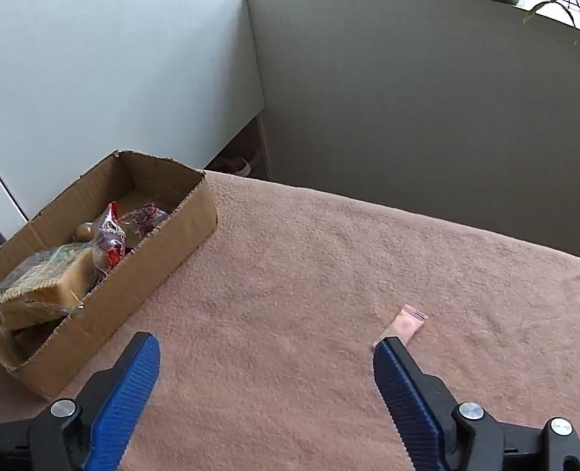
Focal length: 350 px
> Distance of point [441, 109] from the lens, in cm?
65.3 centimetres
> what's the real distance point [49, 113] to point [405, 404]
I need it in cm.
45.8 centimetres
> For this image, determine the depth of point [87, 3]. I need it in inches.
12.7 inches
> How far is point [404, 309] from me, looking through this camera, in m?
0.270 metres
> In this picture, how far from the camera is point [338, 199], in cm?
37.3 centimetres
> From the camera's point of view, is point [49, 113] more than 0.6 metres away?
no
